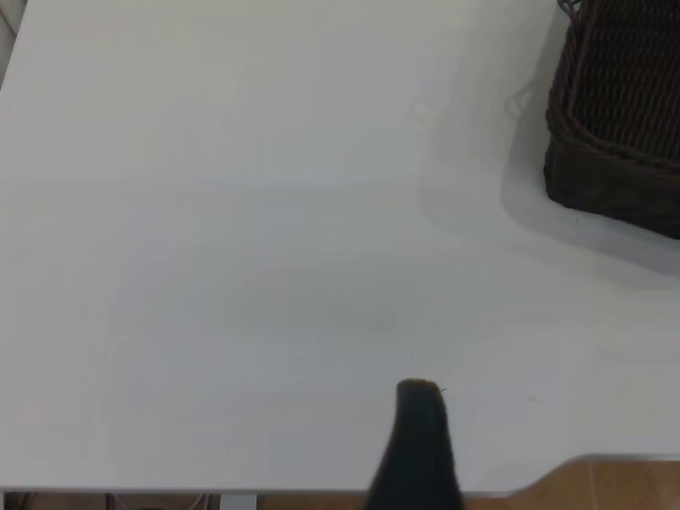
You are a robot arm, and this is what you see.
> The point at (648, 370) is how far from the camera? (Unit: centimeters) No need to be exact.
I'd estimate 49 cm.
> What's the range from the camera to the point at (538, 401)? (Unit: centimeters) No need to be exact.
The camera is 48 cm from the point at (538, 401).
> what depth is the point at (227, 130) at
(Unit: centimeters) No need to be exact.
Close to 59 cm.
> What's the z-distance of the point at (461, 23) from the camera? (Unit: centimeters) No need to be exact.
63 cm.
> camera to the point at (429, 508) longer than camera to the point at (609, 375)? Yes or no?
No
